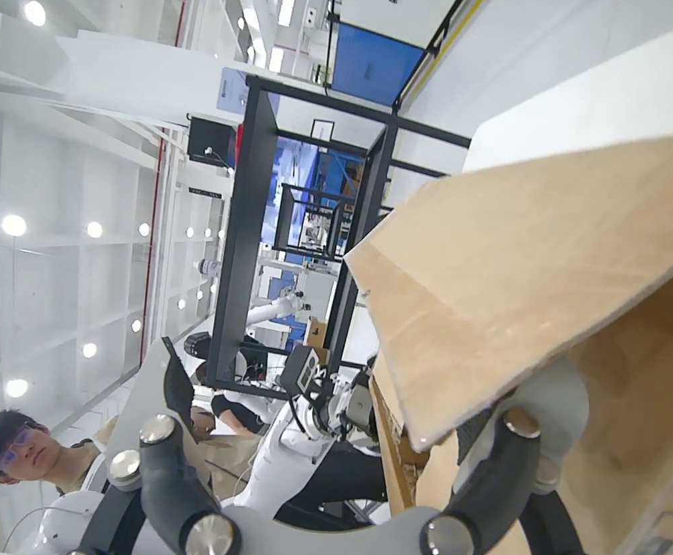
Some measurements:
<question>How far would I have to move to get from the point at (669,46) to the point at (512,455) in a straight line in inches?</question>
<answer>around 15.7in</answer>
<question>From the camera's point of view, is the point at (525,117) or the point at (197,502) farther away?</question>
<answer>the point at (525,117)</answer>
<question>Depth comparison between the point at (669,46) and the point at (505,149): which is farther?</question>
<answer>the point at (505,149)</answer>
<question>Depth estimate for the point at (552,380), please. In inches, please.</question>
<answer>around 3.1in</answer>
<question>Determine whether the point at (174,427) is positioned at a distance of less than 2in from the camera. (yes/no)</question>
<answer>no</answer>
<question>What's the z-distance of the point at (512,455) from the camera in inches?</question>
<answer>around 2.5in</answer>
